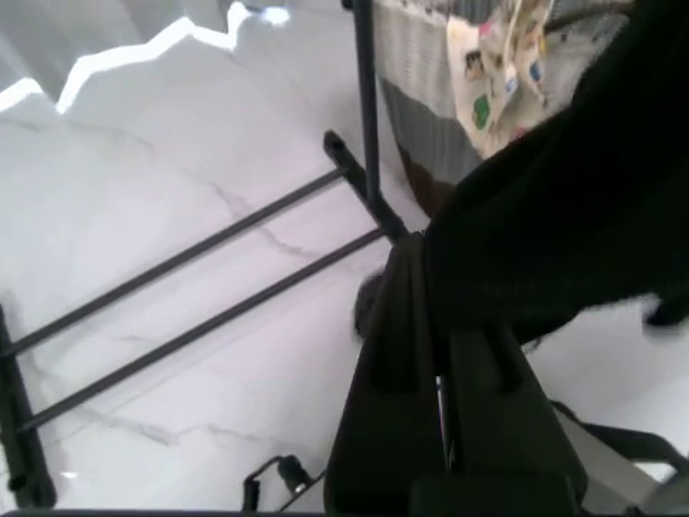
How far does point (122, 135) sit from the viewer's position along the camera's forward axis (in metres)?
1.092

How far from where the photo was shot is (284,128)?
1.087 metres

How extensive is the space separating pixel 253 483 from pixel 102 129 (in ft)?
2.890

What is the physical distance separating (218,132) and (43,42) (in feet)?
1.407

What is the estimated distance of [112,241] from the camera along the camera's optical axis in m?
0.962

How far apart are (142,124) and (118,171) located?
138mm

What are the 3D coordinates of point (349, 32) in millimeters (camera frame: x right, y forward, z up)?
(17, 1223, 593)

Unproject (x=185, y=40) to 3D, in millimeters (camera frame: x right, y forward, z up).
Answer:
(-403, 1235, 560)

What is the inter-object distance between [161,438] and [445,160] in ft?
2.082

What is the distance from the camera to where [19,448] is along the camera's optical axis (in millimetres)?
754

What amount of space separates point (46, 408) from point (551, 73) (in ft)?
2.984

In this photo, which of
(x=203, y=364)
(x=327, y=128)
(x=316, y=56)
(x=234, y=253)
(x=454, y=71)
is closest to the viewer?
(x=454, y=71)

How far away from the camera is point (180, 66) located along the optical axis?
1189mm

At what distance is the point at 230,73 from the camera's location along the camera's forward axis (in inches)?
46.23

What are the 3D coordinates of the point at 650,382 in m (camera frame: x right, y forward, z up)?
(0.540, 0.767, -0.219)

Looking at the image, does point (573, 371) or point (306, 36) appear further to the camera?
point (306, 36)

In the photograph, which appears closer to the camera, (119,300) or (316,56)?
(119,300)

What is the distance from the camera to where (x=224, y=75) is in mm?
1172

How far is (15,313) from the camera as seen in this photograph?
0.899 metres

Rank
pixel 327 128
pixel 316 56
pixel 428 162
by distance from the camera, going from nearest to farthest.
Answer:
1. pixel 428 162
2. pixel 327 128
3. pixel 316 56

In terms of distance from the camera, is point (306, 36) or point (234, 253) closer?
point (234, 253)

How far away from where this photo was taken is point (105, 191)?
3.351 feet

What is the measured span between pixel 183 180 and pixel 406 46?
60.7 centimetres
